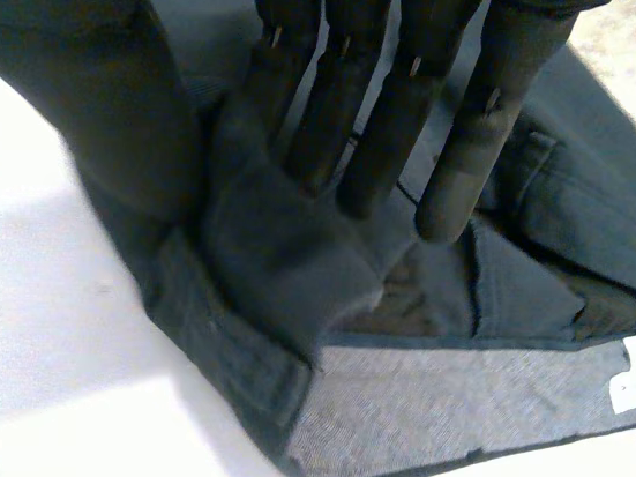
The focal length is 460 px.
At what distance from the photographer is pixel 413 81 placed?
0.417ft

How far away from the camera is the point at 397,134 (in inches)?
5.19

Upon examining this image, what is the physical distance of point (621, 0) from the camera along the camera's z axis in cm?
56.3

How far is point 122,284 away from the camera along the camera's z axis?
192 millimetres

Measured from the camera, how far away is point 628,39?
0.56m

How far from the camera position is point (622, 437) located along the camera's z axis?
28.8 cm

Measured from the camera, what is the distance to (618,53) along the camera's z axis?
0.57m
